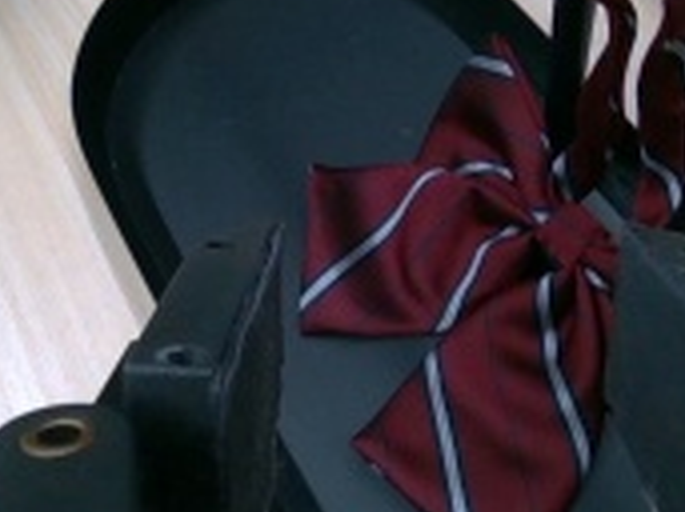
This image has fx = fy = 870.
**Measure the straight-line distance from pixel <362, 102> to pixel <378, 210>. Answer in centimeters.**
5.2 centimeters

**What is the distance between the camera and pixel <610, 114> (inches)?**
8.7 inches

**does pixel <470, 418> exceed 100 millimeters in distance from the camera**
yes

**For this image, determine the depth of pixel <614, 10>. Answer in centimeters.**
18.0 centimeters

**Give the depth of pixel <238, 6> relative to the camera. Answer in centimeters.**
35.4 centimeters

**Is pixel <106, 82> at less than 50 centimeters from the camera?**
yes

